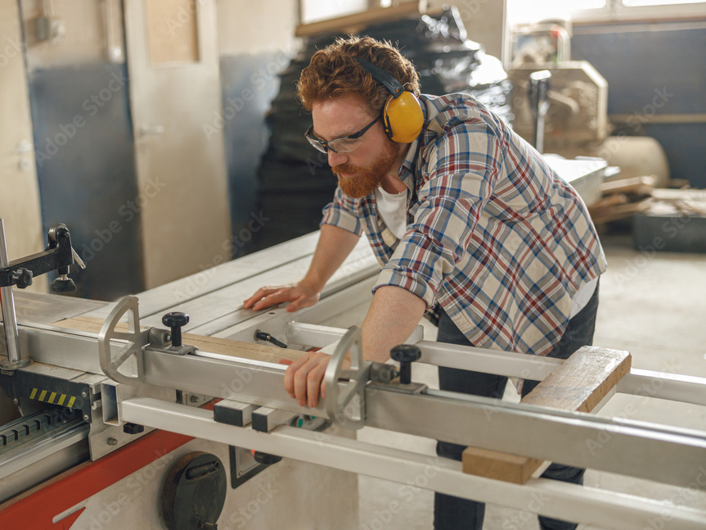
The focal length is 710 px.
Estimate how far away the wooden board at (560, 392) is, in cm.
112.2
